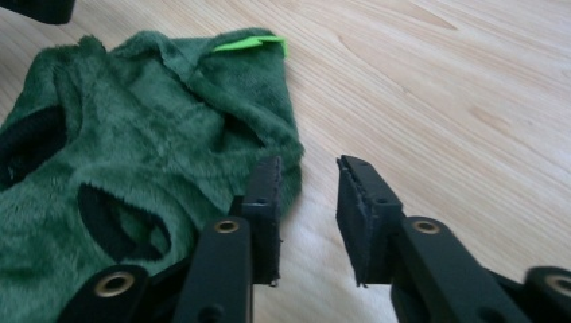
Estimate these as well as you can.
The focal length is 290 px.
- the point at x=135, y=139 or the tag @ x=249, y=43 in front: point at x=135, y=139
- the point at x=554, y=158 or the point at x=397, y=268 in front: point at x=397, y=268
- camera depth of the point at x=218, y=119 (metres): 0.145
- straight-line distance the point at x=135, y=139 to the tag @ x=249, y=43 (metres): 0.083
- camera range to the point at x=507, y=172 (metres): 0.144
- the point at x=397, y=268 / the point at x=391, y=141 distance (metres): 0.095
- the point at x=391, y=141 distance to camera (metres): 0.155
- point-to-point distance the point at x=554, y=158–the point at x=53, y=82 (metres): 0.260
